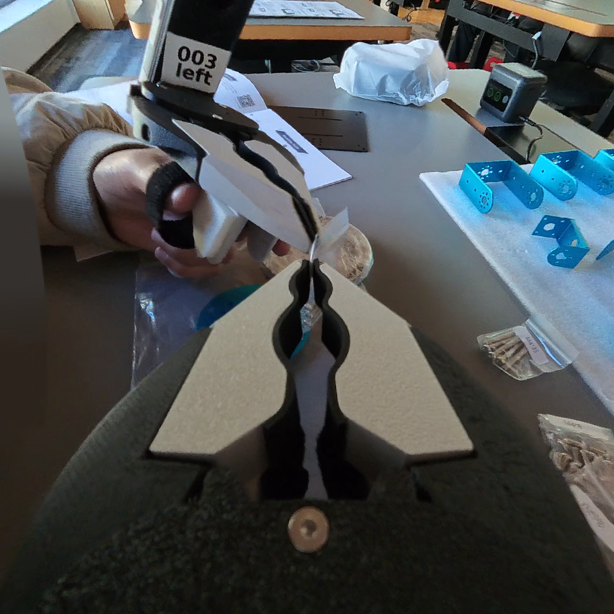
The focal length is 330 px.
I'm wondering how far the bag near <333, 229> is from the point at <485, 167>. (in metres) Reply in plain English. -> The distance is about 0.300m.
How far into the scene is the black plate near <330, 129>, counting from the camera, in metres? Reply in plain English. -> That's 0.462m.
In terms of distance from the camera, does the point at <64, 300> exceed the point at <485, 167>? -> no
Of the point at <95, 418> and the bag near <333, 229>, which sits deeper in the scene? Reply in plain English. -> Probably the point at <95, 418>.
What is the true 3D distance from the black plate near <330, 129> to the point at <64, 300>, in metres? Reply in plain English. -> approx 0.386m
